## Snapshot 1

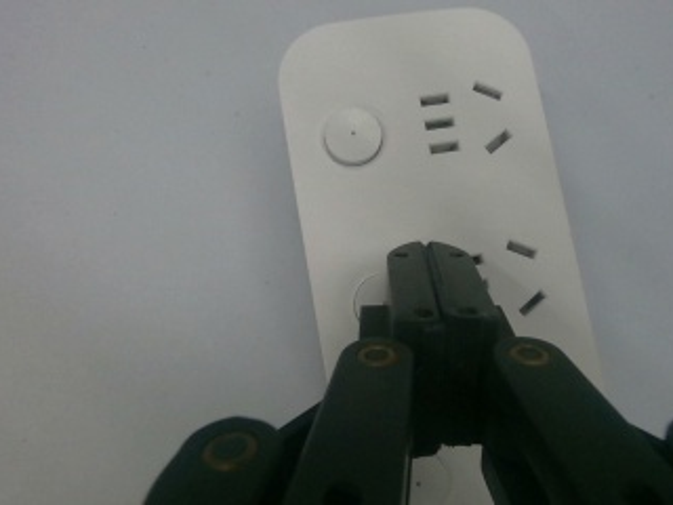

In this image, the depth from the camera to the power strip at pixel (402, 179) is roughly 11.2 centimeters.
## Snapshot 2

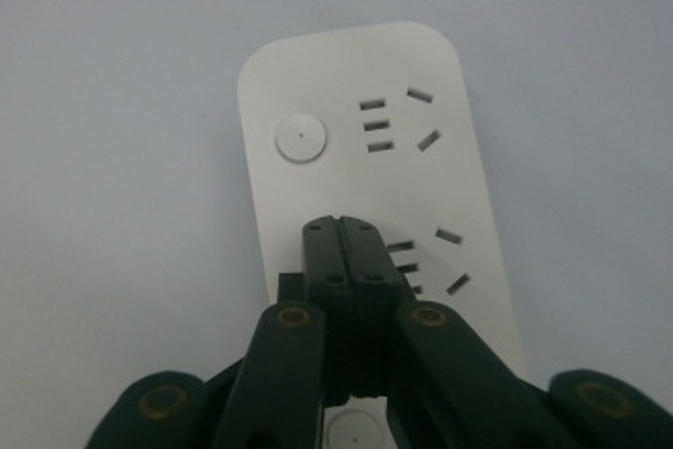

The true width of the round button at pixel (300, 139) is 1.4 centimeters.
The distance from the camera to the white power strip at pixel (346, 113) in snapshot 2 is 11.6 centimeters.
